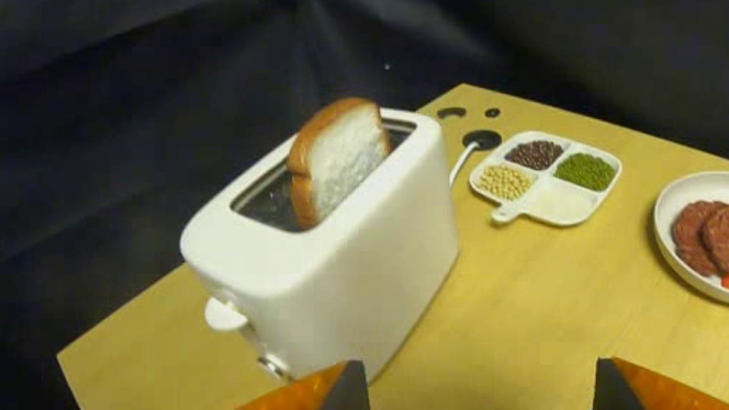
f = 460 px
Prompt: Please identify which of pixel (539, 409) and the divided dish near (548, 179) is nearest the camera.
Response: pixel (539, 409)

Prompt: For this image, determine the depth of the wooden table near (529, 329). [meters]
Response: 0.359m

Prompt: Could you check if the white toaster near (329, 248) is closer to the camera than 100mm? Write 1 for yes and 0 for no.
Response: 0

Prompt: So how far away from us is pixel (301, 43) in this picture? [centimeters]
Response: 91.7cm

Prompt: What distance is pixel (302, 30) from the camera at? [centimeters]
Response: 89.9cm

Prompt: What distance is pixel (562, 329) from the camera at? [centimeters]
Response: 35.1cm

